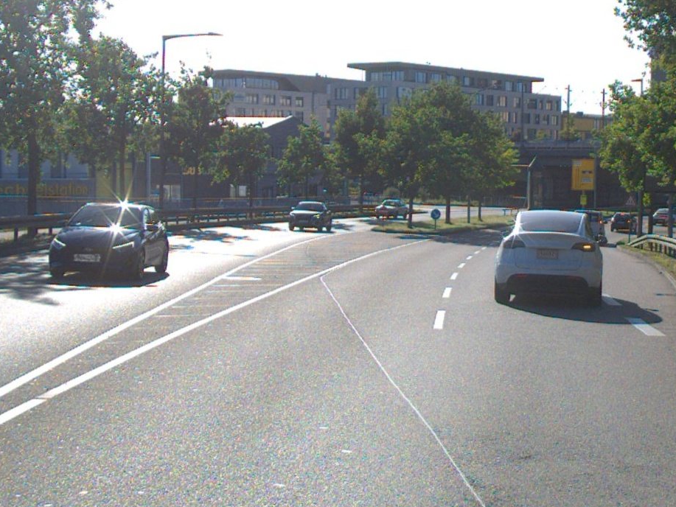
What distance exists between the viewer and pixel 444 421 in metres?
9.10

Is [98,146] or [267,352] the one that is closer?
[267,352]

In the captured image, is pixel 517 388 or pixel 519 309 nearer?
pixel 517 388

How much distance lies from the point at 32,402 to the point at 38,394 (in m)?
0.36

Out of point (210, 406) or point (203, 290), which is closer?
point (210, 406)

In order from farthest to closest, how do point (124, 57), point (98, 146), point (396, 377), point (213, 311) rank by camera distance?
1. point (98, 146)
2. point (124, 57)
3. point (213, 311)
4. point (396, 377)

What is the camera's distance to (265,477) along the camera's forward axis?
7.18m

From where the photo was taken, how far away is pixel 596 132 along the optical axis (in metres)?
70.2

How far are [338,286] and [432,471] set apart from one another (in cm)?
1772

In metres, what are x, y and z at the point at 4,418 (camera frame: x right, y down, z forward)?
(-2.37, 1.12, 8.86)

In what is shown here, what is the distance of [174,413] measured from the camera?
30.2ft

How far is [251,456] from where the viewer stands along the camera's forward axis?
7737 millimetres

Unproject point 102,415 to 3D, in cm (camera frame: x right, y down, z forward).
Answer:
(-172, 113, 903)

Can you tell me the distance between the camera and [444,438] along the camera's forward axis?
8.26 meters

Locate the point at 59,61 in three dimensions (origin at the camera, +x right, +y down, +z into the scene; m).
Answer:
(-8.31, -5.49, 36.46)

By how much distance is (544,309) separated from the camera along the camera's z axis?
2028 centimetres

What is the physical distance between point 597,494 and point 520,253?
1345 centimetres

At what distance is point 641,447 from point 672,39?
56.5 ft

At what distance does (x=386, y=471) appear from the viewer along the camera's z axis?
24.0 ft

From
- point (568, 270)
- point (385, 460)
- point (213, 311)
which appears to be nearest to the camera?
point (385, 460)

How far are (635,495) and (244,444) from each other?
106 inches

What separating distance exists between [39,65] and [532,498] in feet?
102

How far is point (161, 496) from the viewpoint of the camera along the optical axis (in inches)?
259
